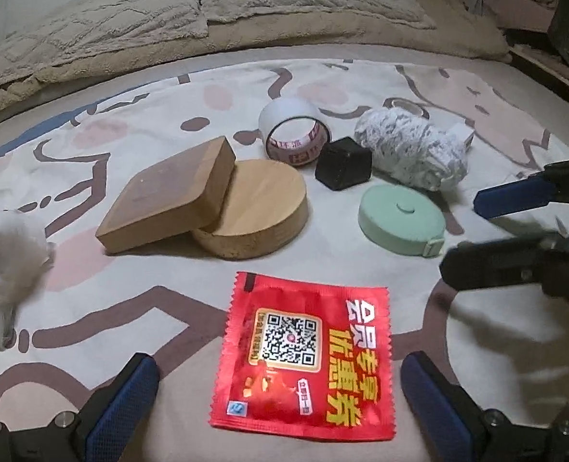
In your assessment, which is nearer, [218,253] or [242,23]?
[218,253]

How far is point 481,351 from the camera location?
0.328 ft

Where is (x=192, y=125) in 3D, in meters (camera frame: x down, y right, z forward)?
(-0.091, -0.076, 0.231)

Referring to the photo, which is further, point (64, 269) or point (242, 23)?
point (242, 23)

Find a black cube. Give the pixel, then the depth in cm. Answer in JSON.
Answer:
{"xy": [343, 164], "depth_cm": 17.0}

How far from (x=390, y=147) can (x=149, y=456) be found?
0.656 ft

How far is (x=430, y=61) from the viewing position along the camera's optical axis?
563 mm

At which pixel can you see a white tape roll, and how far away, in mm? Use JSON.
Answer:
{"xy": [290, 135], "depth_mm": 187}

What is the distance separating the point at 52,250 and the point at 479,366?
0.786 ft

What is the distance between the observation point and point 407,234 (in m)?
0.137

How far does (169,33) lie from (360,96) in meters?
0.476

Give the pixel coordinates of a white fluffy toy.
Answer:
(6, 255)

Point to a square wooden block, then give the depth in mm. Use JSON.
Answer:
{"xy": [165, 198], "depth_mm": 131}

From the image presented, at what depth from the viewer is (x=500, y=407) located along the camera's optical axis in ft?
0.263

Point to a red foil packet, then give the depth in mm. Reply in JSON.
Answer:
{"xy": [305, 355], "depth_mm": 98}

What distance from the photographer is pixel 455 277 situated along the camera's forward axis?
0.105 metres

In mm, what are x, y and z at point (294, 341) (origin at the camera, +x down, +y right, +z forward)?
(40, 4, 101)

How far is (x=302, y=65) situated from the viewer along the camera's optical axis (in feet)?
0.966

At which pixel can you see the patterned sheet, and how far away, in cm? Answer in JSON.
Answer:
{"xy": [165, 308], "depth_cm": 11.7}

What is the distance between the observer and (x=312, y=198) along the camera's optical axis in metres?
0.171

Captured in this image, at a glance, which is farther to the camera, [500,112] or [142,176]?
[500,112]

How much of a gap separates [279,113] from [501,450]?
0.622 ft

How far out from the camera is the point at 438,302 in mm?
119
